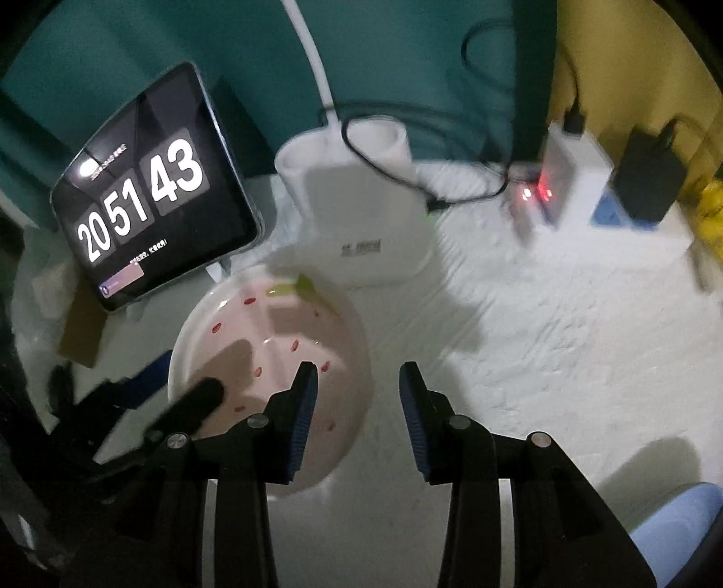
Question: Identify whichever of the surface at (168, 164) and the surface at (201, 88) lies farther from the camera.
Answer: the surface at (168, 164)

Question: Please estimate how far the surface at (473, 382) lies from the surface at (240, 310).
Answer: approximately 0.146 meters

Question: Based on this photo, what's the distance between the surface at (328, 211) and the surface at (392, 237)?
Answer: approximately 0.047 meters

